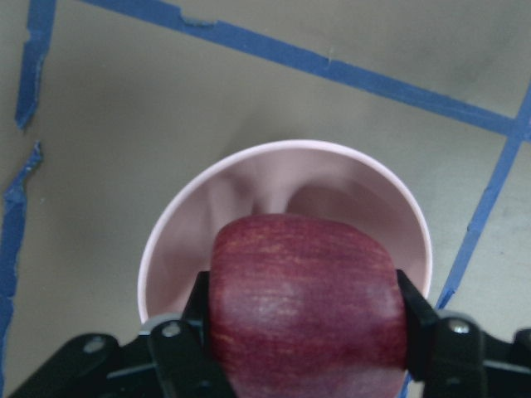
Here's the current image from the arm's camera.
In the camera picture, the jaws need to travel toward the small deep pink bowl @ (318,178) by going up.
The small deep pink bowl lies ahead of the gripper tips, along the gripper axis, by 49 millimeters.
To line up with the small deep pink bowl, the gripper must shift right.
The side-to-side move that centers the gripper on the dark red apple is 1 millimeter to the right.
